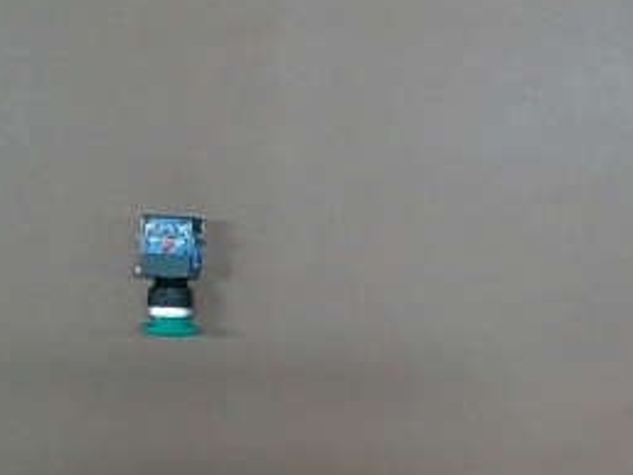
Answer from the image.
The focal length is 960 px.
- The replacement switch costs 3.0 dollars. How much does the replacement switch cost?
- The replacement switch costs 3.0 dollars.
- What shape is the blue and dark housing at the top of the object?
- The housing is boxy and looks roughly square from this view.
- is the camera less than 1000 mm away from point (516, 119)
- Yes
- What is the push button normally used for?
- Switching equipment on or off
- Estimate the distance from the camera to point (102, 281). (in millimetres)
- About 679 mm
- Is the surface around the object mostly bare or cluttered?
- Mostly bare
